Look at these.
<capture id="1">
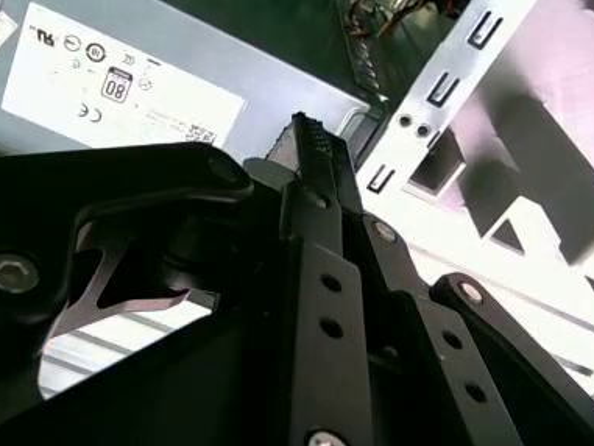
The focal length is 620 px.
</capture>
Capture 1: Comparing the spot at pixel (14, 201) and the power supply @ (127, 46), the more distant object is the power supply @ (127, 46).
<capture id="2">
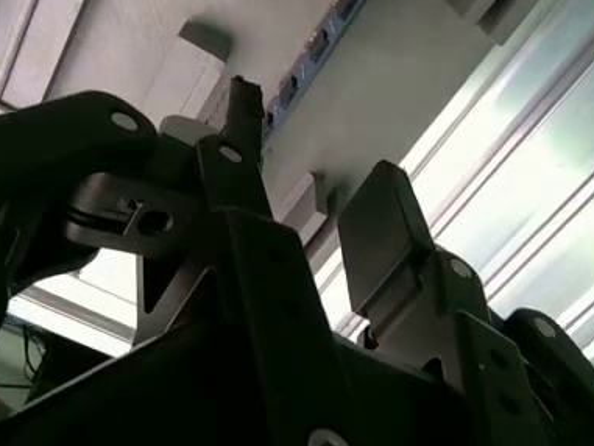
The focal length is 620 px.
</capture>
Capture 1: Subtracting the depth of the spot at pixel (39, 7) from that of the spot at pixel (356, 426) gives -12.4 cm.
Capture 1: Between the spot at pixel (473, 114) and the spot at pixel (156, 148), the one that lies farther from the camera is the spot at pixel (473, 114).
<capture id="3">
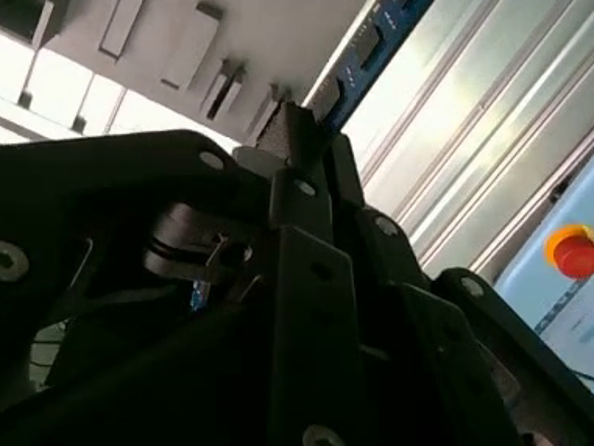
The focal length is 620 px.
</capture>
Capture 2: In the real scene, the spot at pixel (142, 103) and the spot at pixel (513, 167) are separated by 13.7 cm, point to point.
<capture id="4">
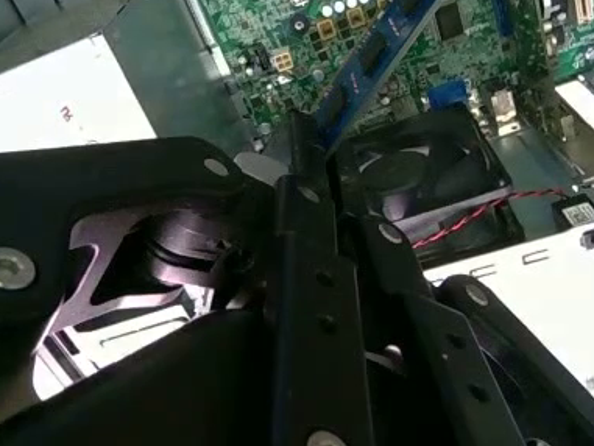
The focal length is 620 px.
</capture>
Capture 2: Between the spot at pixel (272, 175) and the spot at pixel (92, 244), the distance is 13.1 cm.
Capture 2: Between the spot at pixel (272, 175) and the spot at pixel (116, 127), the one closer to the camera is the spot at pixel (116, 127).
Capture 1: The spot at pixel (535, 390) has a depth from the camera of 10.2 cm.
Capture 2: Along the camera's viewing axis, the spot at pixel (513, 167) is 23.2 cm out.
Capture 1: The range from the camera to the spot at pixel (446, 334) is 9.7 cm.
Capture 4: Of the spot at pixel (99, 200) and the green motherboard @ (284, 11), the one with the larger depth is the green motherboard @ (284, 11).
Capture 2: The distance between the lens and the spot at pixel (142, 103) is 21.1 cm.
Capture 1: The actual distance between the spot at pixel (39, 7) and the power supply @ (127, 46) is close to 3.0 cm.
